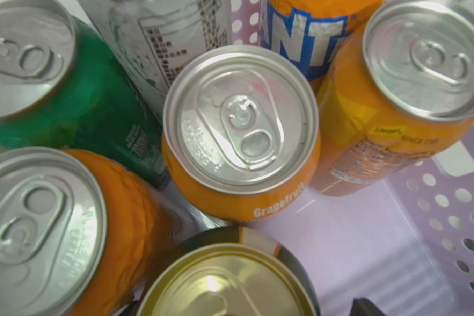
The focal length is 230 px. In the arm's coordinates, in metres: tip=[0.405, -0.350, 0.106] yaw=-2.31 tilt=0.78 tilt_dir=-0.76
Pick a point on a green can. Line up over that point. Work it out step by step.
Green can: at (3, 56)
Where the gripper would land: (238, 304)
Gap right in the picture ~ -0.086 m
Gap up in the picture ~ 0.084 m
Picture right, in the arm's axes = (cos(yaw), sin(yaw)) = (cos(-2.31), sin(-2.31)) = (-0.674, -0.739)
Picture up, in the arm's axes = (-sin(yaw), cos(yaw)) = (0.739, -0.674)
Move = gap right * picture right + gap up * picture up = -0.086 * (-0.674, -0.739) + 0.084 * (0.739, -0.674) = (0.120, 0.007) m
New position = tip + move = (0.405, -0.350) + (0.120, 0.007) = (0.525, -0.343) m
Distance to move = sqrt(0.120**2 + 0.007**2) = 0.120 m
Lined up before the move (within 0.02 m)? 0.120 >= 0.02, so no
